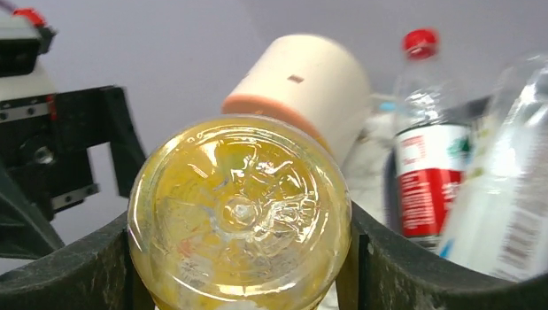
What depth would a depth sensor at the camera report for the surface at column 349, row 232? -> 10.7 cm.
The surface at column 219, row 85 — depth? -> 94.9 cm.
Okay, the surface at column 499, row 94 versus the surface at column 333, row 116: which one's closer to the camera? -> The surface at column 499, row 94.
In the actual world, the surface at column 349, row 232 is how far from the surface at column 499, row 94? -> 20.5 cm.
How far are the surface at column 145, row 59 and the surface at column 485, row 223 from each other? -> 73.9 cm.
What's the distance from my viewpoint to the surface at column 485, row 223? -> 23.4 cm.
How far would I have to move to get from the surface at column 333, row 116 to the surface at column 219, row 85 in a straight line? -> 40.9 cm.
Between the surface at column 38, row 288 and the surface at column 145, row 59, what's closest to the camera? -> The surface at column 38, row 288.
